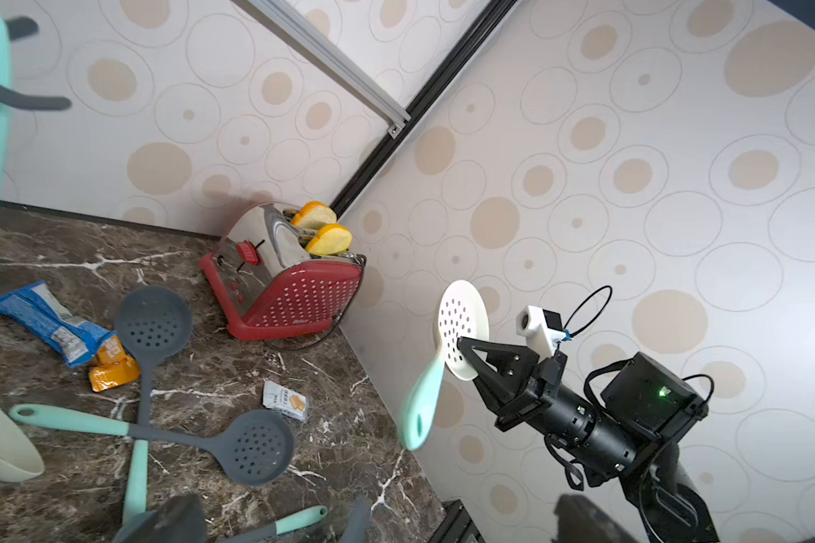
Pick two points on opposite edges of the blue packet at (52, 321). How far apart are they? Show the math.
True size ≈ 12.1 cm
Edges: (11, 291), (95, 352)
Size in pixels = sqrt((95 - 11)^2 + (352 - 291)^2) = 104 px
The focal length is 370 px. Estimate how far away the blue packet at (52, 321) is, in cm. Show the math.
Distance = focal length * true size / size in pixels = 370 * 12.1 / 104 = 43.0 cm
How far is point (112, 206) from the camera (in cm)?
65.8
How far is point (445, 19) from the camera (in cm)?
73.7
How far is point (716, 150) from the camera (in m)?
0.596
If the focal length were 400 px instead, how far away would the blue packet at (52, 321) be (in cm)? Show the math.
Distance = focal length * true size / size in pixels = 400 * 12.1 / 104 = 46.5 cm
